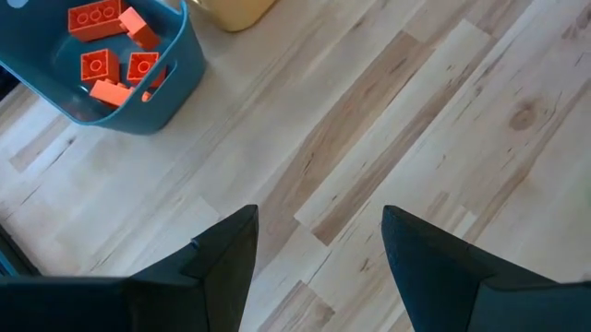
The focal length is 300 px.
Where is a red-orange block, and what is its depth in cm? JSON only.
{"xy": [99, 65], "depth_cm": 33.5}
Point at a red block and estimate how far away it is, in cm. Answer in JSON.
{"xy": [93, 18], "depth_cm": 34.6}
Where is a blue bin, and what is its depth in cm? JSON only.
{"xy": [42, 51], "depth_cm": 34.9}
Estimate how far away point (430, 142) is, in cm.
29.7
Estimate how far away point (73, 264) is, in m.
0.309
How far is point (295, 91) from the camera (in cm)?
32.4
